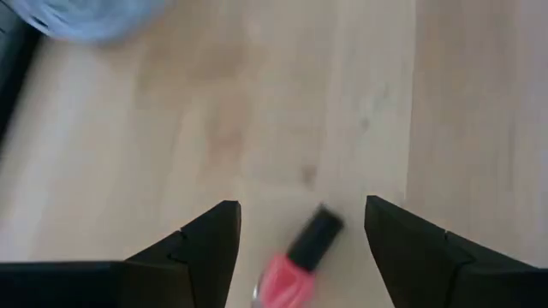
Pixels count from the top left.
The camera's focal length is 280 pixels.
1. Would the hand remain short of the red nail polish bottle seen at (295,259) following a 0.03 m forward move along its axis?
No
